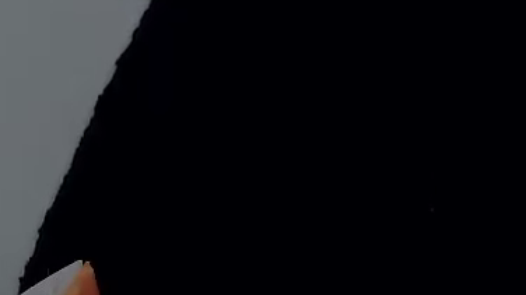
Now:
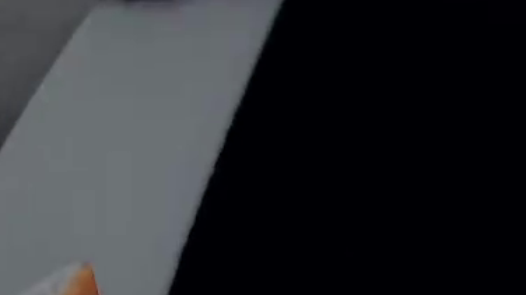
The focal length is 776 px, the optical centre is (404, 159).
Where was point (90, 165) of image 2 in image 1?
out of view
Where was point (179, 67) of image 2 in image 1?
out of view
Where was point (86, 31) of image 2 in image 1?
out of view
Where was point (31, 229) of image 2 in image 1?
out of view
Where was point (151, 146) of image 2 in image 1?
out of view
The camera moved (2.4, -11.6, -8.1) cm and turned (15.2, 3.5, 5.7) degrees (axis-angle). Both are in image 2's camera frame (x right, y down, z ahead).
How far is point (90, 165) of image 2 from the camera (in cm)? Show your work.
Same point in image 1: out of view, so can't triangulate
Estimated depth ~ 55.3 cm
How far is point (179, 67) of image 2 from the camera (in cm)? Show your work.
Same point in image 1: out of view, so can't triangulate
Estimated depth ~ 64.7 cm
